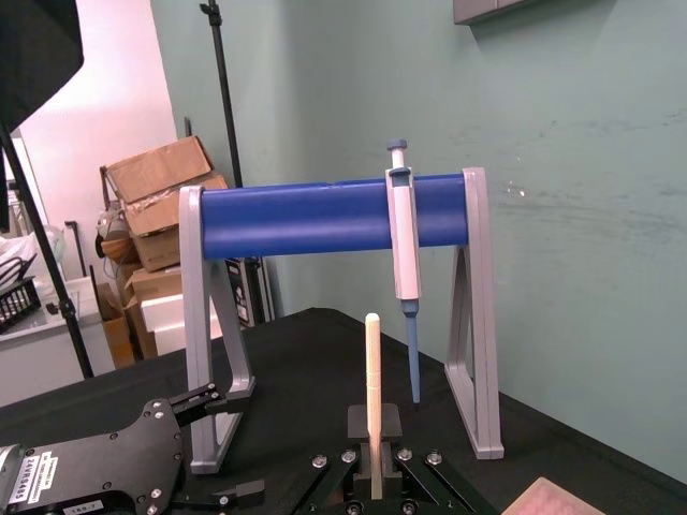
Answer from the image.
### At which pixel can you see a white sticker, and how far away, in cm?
x=49, y=472, 26.4 cm

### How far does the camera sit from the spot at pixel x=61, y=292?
Depth: 93.5 cm.

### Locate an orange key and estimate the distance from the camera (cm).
I can't answer that: there isn't an orange key in the photo.

